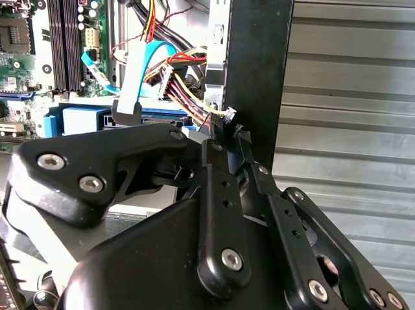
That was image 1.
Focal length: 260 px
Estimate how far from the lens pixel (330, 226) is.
Estimated at 10.8 cm.
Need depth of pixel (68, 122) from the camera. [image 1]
19.8 cm from the camera.
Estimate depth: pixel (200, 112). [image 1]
16.9 cm.
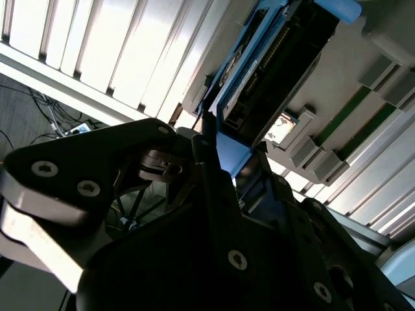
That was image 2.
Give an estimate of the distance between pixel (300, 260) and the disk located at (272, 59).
8.7 cm or so.
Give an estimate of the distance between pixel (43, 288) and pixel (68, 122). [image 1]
About 35.8 cm apart.
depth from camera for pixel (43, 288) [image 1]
41.0 cm from the camera.
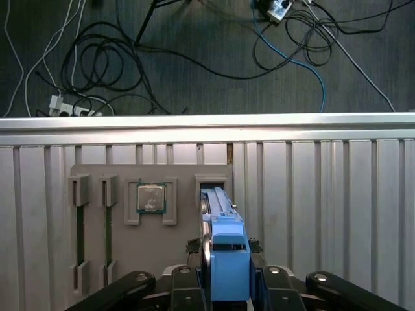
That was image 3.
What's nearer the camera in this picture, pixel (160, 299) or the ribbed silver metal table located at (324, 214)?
Pixel (160, 299) sits closer.
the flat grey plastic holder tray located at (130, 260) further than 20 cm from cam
yep
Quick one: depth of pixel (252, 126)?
About 34.3 cm.
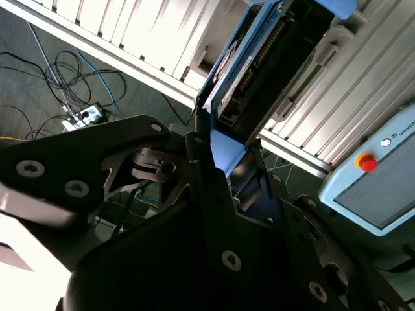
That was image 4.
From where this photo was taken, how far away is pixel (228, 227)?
Around 7.5 cm.
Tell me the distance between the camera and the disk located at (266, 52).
12.1 cm or so.
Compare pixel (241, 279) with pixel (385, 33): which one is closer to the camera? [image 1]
Pixel (241, 279) is closer.
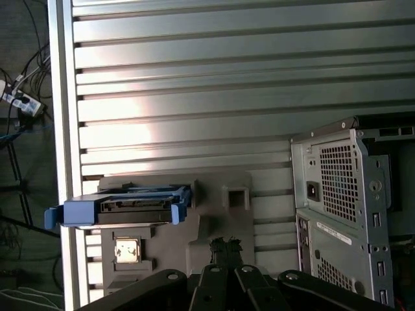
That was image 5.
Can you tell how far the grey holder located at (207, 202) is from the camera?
36.6 cm.
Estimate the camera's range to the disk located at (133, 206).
The disk located at (133, 206) sits about 21.9 cm away.
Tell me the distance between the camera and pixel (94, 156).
Approximately 37.5 cm.
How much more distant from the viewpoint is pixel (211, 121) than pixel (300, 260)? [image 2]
About 6.4 cm further away.
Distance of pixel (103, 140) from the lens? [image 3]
33.4 cm, roughly.
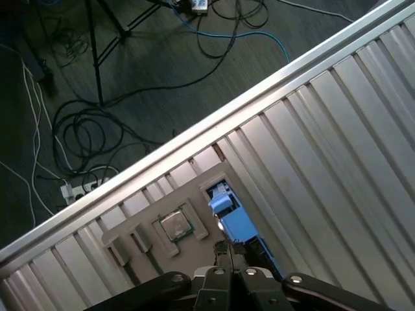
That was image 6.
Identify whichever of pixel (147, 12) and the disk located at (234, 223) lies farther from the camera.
pixel (147, 12)
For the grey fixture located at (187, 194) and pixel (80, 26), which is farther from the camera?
Looks like pixel (80, 26).
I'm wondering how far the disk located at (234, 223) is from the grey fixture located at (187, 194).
The distance is about 15.9 cm.
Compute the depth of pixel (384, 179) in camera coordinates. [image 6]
Around 36.2 cm.
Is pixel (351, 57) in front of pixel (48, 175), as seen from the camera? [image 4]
nope
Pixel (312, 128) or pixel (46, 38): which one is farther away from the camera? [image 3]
Pixel (46, 38), by depth.
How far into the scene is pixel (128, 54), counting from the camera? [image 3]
I'd estimate 114.6 cm.
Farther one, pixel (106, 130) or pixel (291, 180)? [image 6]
Looks like pixel (106, 130).
